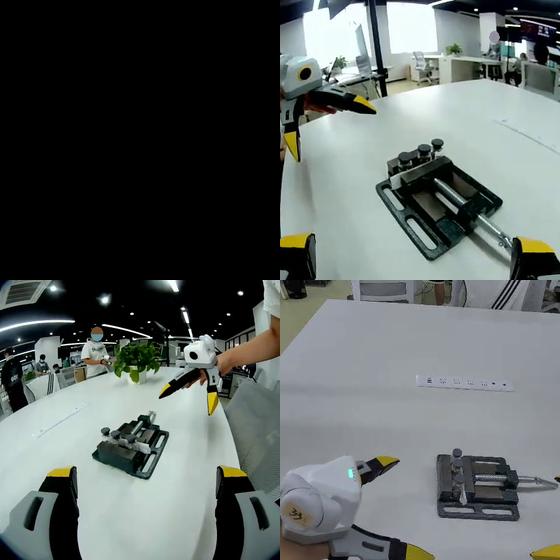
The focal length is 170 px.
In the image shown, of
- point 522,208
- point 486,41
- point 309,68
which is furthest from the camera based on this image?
point 486,41

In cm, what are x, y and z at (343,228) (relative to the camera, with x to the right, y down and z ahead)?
(-10.5, 12.1, 19.8)

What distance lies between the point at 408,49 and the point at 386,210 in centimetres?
549.2

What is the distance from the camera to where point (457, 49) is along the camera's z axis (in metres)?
4.417

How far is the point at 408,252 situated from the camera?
17.2 cm

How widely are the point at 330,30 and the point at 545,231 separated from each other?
5.014 m

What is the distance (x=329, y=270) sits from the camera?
0.461 ft

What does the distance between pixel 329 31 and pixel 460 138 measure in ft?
15.578

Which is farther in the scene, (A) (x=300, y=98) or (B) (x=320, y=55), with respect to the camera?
(B) (x=320, y=55)

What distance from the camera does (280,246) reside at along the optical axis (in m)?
0.061

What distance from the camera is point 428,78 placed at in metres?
4.767

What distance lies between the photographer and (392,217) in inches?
8.57

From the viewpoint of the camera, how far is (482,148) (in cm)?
35.8

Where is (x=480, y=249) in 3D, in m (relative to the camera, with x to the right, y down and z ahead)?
(0.077, 0.130, 0.169)

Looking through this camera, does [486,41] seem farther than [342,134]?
Yes

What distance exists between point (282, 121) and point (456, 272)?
1.126ft

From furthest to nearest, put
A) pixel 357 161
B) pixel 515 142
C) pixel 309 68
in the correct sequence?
pixel 515 142
pixel 357 161
pixel 309 68

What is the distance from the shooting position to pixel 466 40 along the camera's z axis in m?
5.493

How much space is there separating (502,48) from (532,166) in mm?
4293

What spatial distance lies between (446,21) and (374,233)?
653.4 cm

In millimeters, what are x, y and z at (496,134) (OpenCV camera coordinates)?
(194, -16, 410)

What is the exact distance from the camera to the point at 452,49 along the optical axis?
444.5 centimetres
